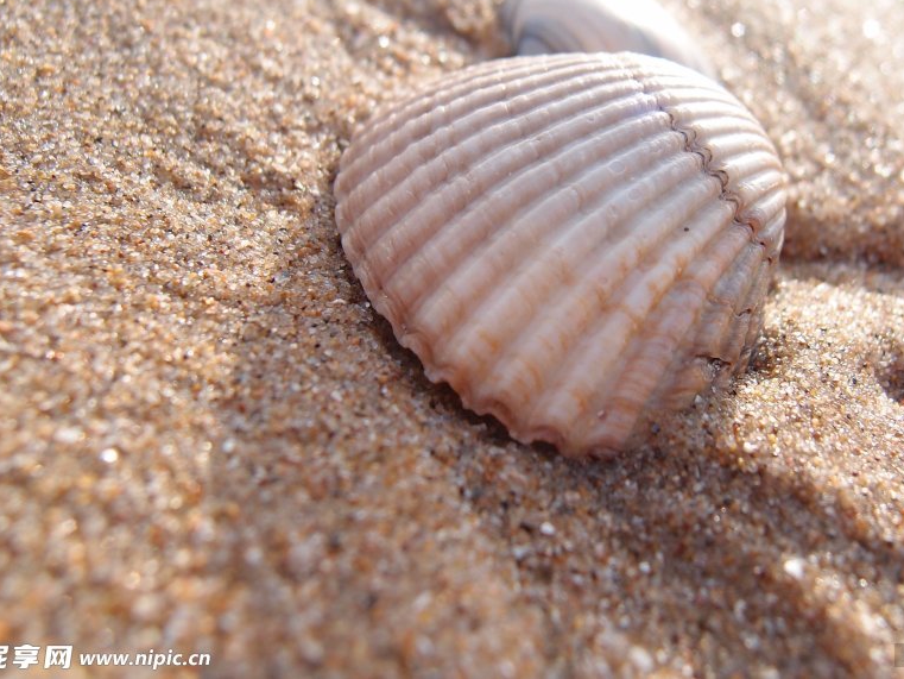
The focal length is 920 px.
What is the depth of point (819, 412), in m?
0.070
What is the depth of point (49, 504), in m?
0.054
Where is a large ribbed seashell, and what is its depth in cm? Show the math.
Position in the image: (566, 239)
Opposite edges: (335, 200), (770, 272)
Span in the image = √((770 − 335)² + (272 − 200)²) = 441 px
Real span ≈ 3.3 cm
Distance = focal length × real span / span in the image = 920 × 3.3 / 441 = 6.9 cm
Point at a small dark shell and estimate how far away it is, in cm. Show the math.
Position in the image: (592, 20)
Opposite edges: (505, 1), (707, 57)
Span in the image = √((707 − 505)² + (57 − 1)²) = 210 px
Real span ≈ 2.1 cm
Distance = focal length × real span / span in the image = 920 × 2.1 / 210 = 9.2 cm
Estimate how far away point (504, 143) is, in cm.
7.2
